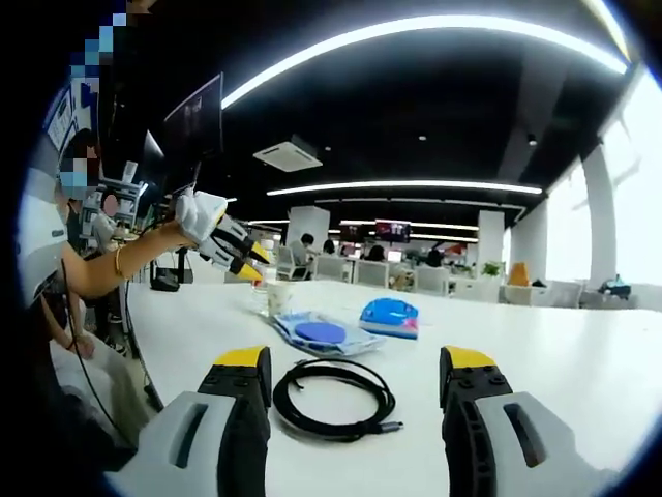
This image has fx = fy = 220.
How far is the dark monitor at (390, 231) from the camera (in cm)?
399.8
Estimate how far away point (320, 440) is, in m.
0.134
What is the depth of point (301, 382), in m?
0.227
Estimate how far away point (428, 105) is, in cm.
214.4
